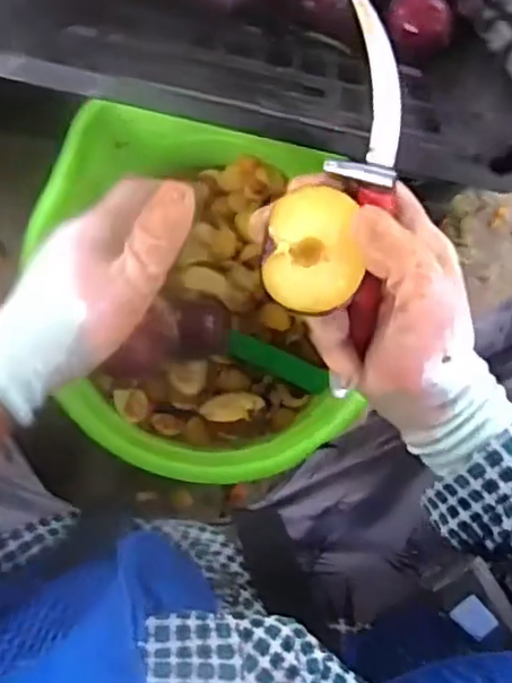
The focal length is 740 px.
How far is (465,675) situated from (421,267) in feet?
0.667

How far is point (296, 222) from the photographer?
0.350 meters

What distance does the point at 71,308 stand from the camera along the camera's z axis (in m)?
0.368

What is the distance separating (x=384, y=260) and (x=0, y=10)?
25.7 centimetres

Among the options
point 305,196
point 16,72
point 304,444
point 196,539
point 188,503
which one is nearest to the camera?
point 305,196

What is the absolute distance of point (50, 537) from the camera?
457 millimetres

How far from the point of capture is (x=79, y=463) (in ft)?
2.601

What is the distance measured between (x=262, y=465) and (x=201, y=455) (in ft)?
0.156

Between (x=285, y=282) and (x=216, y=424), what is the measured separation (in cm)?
23.8

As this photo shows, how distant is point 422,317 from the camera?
33.3 centimetres

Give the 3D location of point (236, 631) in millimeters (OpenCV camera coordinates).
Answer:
(-9, 141, 355)

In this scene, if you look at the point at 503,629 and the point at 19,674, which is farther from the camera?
the point at 503,629

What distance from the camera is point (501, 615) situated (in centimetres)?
36.2

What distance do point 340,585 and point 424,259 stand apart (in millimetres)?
230

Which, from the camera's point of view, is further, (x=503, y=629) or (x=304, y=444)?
(x=304, y=444)

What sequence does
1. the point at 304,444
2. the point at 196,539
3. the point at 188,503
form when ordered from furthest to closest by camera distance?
the point at 188,503, the point at 304,444, the point at 196,539

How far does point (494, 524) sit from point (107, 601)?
0.192 metres

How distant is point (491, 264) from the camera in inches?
32.40

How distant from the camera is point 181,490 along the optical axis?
2.490 feet

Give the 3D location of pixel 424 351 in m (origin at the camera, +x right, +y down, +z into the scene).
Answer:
(0.077, 0.005, 0.342)

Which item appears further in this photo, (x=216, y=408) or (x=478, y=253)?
(x=478, y=253)

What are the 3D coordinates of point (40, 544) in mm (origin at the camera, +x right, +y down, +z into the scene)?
(-134, 126, 452)

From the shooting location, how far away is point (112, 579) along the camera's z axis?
0.296 meters
